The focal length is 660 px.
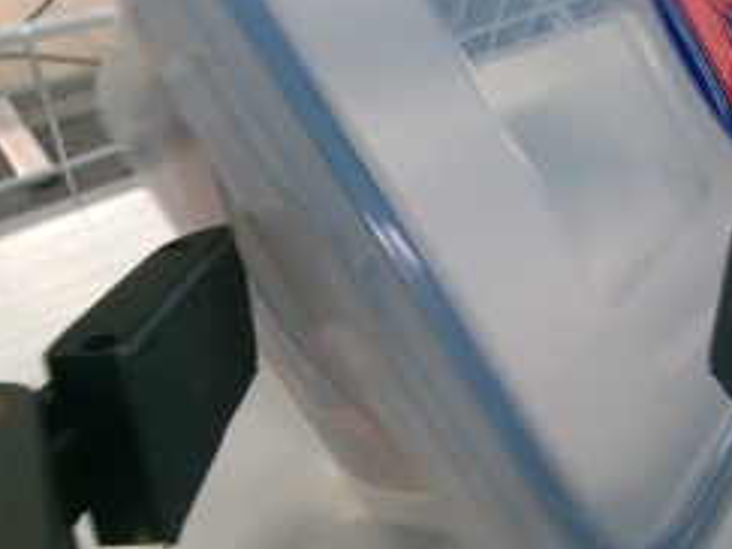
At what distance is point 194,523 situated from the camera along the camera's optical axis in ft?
1.060

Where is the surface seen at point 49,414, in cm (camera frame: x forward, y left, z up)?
(8.1, 3.7, -1.7)

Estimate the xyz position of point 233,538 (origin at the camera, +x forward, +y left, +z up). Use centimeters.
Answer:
(31.9, 6.2, -12.6)

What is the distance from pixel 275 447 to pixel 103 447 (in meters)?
0.278

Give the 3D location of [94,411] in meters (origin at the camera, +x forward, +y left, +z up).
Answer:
(0.081, 0.032, -0.016)

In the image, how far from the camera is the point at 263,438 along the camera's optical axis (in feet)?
1.161

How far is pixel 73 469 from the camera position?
3.19 inches

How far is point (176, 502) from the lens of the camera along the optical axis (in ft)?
0.290

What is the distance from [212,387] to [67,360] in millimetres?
25

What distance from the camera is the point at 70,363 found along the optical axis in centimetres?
8.0

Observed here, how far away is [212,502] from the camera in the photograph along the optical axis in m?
0.330

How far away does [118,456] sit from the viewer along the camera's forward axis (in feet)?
0.271

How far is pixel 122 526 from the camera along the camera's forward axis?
0.280 ft

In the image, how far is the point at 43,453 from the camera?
7.0 cm
